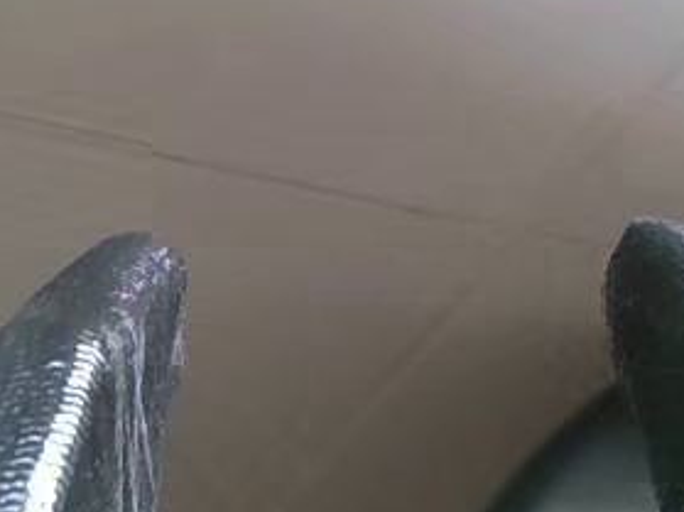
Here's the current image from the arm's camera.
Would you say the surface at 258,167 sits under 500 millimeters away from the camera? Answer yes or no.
Yes.

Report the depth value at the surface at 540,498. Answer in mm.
287 millimeters.

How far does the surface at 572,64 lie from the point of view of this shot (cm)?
27.8 centimeters.

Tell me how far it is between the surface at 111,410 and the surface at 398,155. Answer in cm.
22.6 centimeters.

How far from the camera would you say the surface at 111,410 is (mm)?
73 millimeters.

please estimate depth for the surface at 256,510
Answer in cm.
46.7 centimeters.

